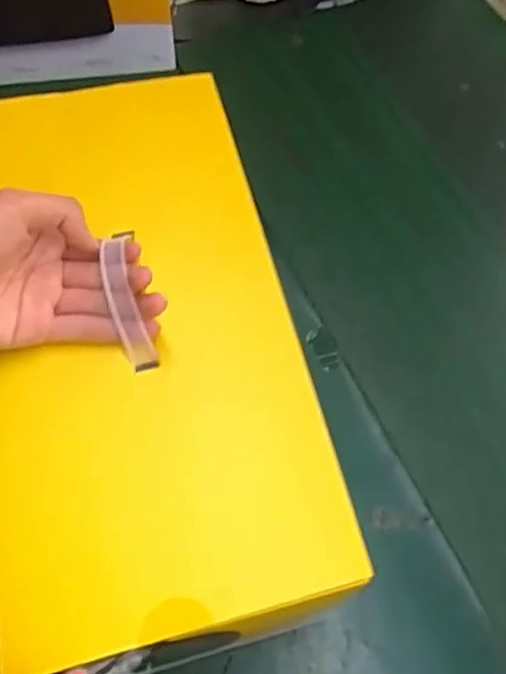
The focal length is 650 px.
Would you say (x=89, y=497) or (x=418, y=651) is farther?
(x=418, y=651)

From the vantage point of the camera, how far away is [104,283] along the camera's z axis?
0.420 metres

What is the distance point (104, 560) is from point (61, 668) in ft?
0.171

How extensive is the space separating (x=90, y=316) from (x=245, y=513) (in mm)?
156

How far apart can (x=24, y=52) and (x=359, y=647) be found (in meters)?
0.785

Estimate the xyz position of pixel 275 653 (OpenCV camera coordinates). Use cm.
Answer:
(1.9, 26.3, 55.7)

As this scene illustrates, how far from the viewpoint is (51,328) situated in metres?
0.412

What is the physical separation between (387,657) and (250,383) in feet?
1.011

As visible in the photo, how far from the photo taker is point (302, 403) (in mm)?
407

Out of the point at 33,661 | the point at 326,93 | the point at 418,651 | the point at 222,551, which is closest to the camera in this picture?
the point at 33,661

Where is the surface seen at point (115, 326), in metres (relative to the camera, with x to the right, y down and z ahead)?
(-0.087, -0.007, 0.415)

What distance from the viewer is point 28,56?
82.9 cm

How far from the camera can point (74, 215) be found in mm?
400

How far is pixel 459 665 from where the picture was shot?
0.558 m

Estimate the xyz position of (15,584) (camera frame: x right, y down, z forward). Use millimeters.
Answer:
(-124, 129, 353)

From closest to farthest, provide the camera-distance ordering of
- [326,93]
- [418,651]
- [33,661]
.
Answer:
1. [33,661]
2. [418,651]
3. [326,93]

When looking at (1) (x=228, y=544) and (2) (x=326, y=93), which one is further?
(2) (x=326, y=93)

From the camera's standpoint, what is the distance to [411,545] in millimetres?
600

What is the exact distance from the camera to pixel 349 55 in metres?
0.928

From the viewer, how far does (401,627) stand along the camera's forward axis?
575 mm

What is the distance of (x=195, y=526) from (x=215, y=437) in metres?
0.053

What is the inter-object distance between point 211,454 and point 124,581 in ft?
0.274

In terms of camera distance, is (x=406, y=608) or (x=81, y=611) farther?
(x=406, y=608)
